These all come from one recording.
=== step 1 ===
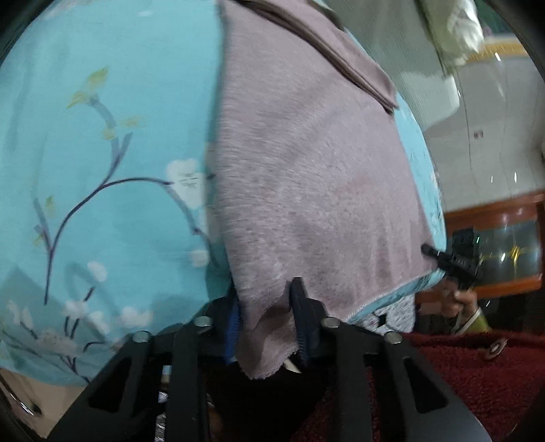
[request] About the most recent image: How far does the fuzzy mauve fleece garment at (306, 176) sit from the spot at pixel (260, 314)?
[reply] 9.6cm.
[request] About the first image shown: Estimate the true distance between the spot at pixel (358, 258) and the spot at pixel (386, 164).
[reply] 17.7cm.
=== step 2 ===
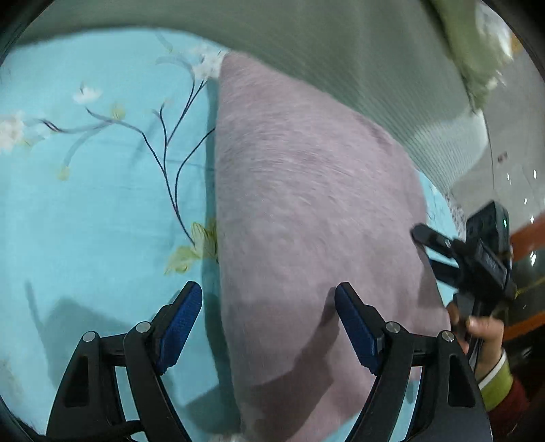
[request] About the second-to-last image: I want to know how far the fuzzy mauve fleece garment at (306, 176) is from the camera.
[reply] 14.3cm.
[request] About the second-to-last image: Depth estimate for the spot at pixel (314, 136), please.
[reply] 16.0cm.
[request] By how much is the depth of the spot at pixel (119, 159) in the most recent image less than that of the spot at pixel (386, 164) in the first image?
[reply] 15.6cm.
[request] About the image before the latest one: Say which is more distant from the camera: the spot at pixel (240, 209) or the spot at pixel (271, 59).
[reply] The spot at pixel (271, 59).
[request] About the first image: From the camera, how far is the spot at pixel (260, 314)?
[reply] 10.6cm.
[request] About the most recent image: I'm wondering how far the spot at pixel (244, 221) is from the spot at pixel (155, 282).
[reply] 5.8cm.
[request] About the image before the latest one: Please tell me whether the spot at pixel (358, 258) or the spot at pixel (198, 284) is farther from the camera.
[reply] The spot at pixel (358, 258).
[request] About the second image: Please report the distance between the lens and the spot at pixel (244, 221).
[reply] 11.1cm.
